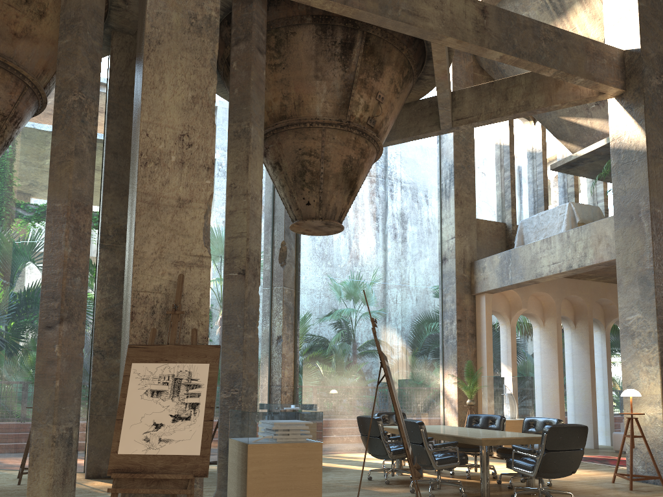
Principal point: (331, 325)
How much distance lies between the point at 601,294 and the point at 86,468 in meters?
11.5

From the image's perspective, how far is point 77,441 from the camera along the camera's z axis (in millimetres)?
5715

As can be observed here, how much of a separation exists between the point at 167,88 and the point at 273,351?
6.48 m

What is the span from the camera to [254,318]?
650cm

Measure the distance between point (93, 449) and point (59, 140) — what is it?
4115mm

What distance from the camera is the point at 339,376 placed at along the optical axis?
47.4m

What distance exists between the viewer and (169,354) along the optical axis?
4196mm

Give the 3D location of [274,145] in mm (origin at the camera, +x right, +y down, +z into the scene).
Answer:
(-808, -2572, 8119)

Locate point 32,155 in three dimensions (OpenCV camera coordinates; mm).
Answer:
(-21576, -12265, 41086)

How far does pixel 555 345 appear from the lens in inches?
500

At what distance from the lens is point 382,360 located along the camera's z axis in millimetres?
4676

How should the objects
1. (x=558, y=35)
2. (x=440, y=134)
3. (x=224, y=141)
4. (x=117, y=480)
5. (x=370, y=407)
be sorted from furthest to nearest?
(x=370, y=407) > (x=224, y=141) > (x=440, y=134) > (x=558, y=35) > (x=117, y=480)

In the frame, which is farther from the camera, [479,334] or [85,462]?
[479,334]

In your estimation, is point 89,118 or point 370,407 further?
point 370,407

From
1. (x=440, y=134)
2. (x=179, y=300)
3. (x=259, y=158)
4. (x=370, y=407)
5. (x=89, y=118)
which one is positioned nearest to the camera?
(x=179, y=300)

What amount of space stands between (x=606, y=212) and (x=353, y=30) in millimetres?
9297

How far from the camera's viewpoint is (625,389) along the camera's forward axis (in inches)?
322

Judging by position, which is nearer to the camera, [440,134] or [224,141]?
[440,134]

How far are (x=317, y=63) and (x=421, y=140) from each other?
24.4 meters

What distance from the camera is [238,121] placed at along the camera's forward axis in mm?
6672

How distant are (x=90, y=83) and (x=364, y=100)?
3591mm

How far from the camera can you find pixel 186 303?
4691 mm

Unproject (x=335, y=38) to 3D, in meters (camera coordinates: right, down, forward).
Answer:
(0.05, -3.77, 7.48)
